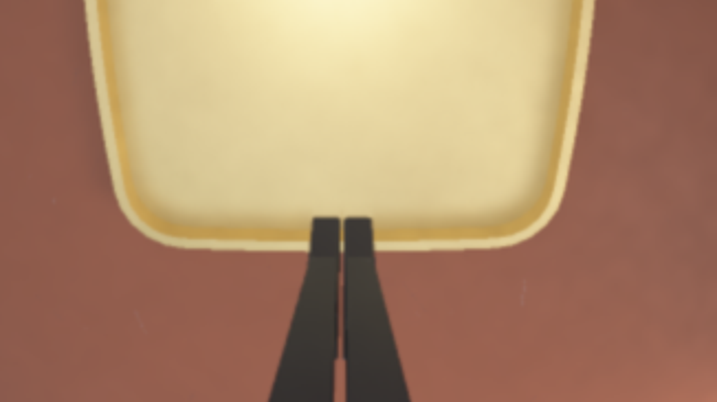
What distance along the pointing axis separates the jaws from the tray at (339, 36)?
It's 131 millimeters.
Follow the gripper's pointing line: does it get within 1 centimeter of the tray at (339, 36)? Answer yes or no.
no
